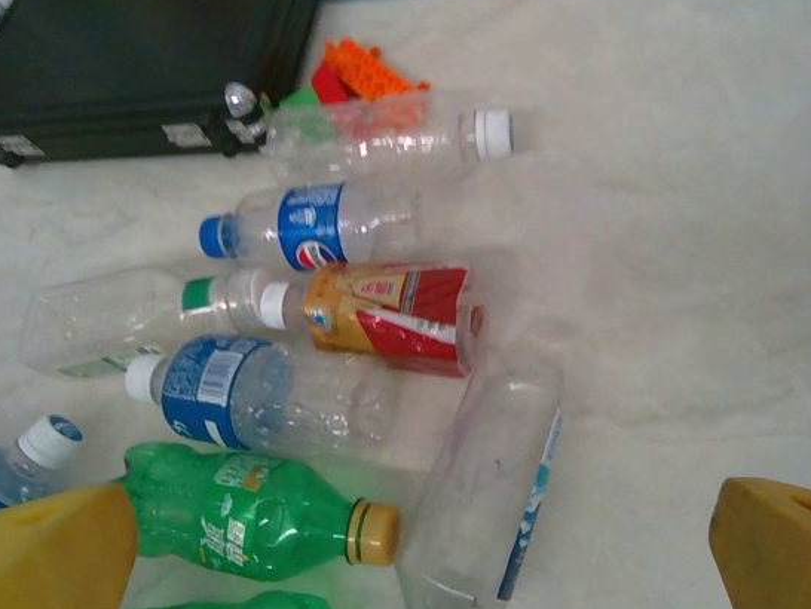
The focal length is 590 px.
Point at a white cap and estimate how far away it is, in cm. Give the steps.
Location: (52, 440)
Edges: (35, 425), (69, 459)
Apparent span = √((69 − 35)² + (459 − 425)²) = 48 px
Actual span ≈ 2.9 cm
Distance from the camera = focal length × actual span / apparent span = 590 × 2.9 / 48 = 35.6 cm
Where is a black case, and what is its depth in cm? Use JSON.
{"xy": [112, 58], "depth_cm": 46.1}
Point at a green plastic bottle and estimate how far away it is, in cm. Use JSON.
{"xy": [257, 516], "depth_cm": 28.4}
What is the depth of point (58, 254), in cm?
47.7
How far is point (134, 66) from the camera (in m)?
0.448
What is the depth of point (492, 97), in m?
0.433
